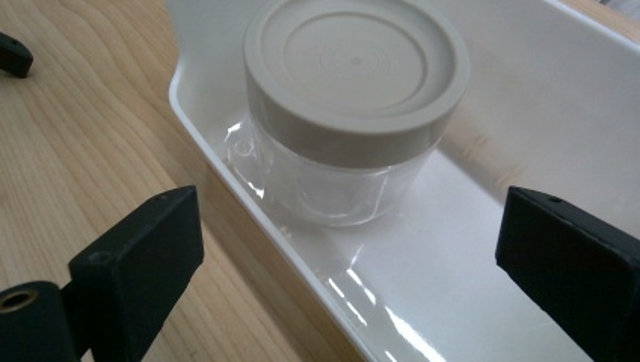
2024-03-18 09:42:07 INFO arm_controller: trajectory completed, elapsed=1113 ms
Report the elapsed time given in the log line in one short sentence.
The elapsed time was 1113 ms.

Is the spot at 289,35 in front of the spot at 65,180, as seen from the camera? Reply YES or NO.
YES

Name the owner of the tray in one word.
Unknown

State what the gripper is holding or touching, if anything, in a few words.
Nothing, as far as visible.

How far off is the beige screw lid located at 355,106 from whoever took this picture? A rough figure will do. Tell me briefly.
Looks like 0.11 metres.

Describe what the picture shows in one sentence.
A clear container with a grayish-beige lid stands in a glossy white tray on a wood-grain surface, with black gripper fingers at either side of the view.

